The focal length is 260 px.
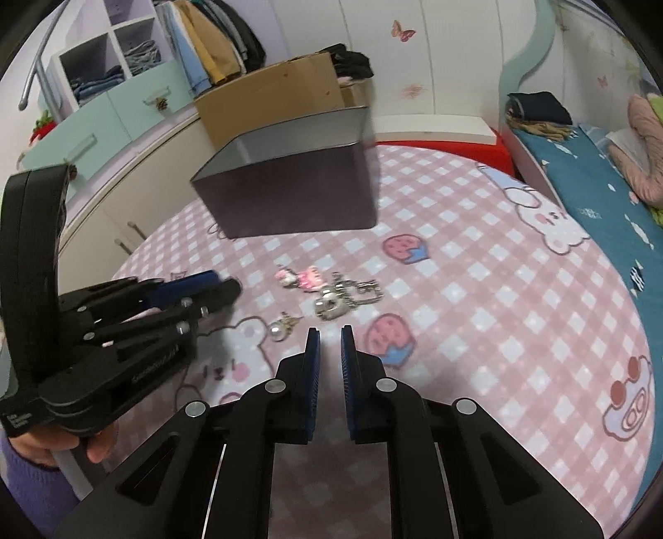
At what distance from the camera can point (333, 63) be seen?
841 millimetres

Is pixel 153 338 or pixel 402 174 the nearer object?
pixel 153 338

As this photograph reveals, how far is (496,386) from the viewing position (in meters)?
0.098

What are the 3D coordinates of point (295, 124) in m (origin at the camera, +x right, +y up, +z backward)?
(-0.031, 0.148, -0.218)

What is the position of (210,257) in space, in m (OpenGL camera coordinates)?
(-0.108, 0.017, -0.221)

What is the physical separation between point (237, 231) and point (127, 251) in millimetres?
654

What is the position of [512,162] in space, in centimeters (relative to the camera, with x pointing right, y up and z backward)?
(90.7, 55.5, -91.6)

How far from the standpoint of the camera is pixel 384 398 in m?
0.069

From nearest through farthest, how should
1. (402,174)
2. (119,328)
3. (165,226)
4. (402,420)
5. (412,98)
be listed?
(402,420)
(119,328)
(402,174)
(165,226)
(412,98)

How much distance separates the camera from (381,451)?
97 mm

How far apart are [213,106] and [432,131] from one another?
0.927m

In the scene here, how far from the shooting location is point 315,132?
0.704 ft

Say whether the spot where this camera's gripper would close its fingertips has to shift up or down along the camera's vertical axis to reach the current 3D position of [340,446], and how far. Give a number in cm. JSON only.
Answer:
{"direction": "down", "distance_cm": 4.5}

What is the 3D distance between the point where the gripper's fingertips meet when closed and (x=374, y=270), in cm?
6.1

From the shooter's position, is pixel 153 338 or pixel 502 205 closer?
pixel 153 338

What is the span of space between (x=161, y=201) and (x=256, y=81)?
19.64 inches

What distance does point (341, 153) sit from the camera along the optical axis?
144 millimetres

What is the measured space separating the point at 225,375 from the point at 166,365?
5.8 centimetres

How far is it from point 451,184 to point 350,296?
5.58 inches

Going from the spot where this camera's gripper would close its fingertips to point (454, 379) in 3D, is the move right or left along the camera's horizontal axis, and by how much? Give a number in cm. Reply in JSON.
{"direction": "right", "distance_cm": 6.2}

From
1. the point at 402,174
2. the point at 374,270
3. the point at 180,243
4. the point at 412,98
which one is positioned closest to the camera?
the point at 374,270

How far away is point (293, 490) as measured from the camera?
92 millimetres

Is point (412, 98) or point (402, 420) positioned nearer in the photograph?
point (402, 420)

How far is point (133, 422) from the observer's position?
5.09 inches

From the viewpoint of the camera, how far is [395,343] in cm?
13.0

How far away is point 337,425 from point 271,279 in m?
0.110

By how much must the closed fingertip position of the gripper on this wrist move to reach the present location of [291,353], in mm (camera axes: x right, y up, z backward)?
(-21, -8, -13)
